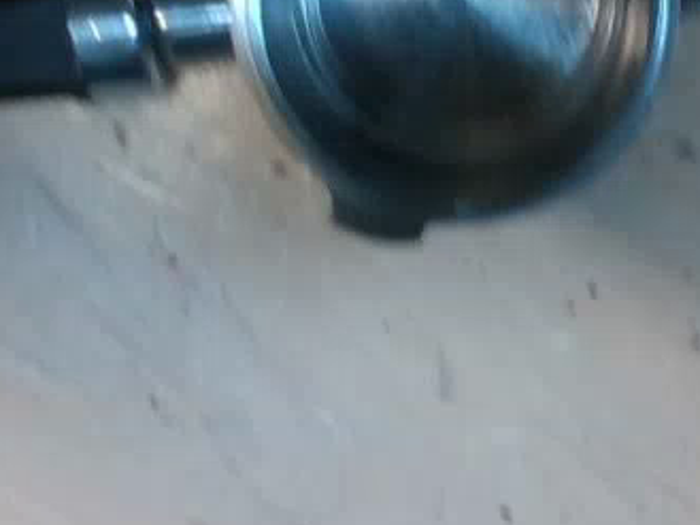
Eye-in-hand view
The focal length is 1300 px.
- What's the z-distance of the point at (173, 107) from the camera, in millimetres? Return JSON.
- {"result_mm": 225}
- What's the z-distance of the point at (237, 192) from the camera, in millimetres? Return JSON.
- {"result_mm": 228}
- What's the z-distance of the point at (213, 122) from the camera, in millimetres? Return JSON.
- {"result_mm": 224}
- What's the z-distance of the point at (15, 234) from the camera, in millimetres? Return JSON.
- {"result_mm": 238}
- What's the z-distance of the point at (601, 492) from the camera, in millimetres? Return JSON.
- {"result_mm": 234}
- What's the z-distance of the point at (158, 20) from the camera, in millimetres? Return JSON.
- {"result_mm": 198}
